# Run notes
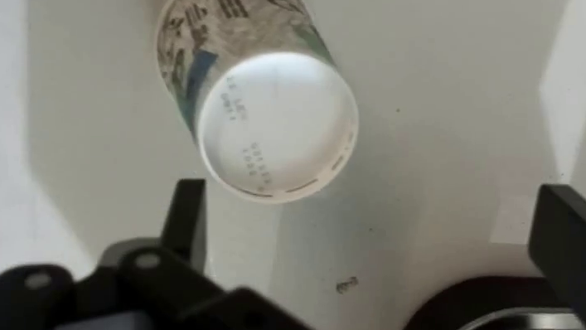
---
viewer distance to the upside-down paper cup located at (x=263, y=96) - 8.2 in
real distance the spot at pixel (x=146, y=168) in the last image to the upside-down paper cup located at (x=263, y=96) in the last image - 6.1 in
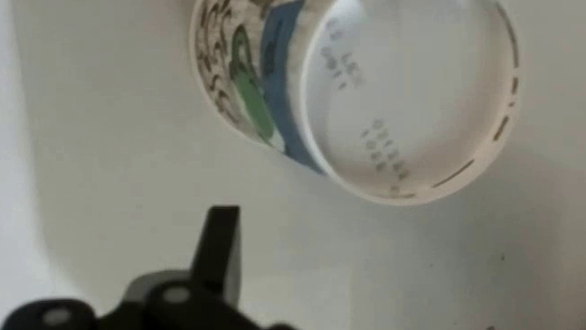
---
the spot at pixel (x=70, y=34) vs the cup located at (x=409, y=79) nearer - the cup located at (x=409, y=79)
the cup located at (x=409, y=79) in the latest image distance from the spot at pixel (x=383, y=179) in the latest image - 1.0 in
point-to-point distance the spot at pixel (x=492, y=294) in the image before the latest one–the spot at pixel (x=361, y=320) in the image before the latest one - 3.5 in
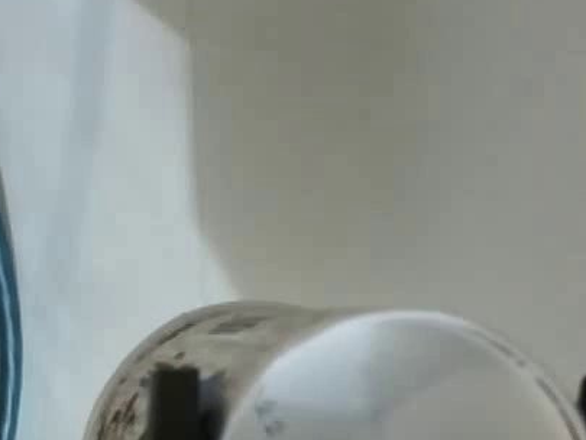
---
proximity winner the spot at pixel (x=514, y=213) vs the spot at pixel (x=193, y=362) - the spot at pixel (x=193, y=362)
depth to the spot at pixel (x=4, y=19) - 13.5 in
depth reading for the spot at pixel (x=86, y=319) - 14.8 in
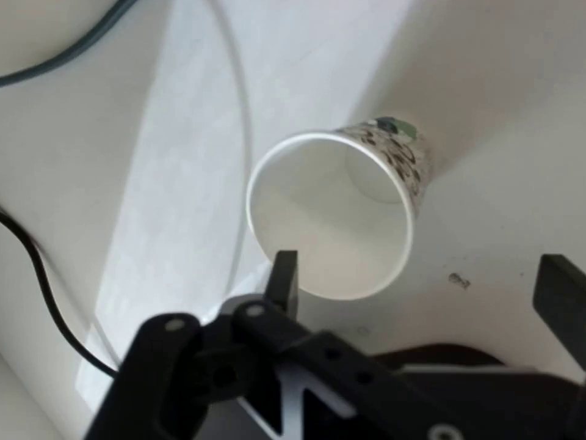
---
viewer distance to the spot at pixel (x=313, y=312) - 15.8 in
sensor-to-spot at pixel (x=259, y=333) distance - 4.2 in
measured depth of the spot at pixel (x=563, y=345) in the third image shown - 12.3 in
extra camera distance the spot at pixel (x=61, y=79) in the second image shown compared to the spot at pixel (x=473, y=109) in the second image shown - 3.5 in
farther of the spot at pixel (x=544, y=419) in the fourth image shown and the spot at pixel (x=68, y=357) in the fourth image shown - the spot at pixel (x=68, y=357) in the fourth image shown
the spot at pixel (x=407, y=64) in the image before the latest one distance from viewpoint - 11.8 in
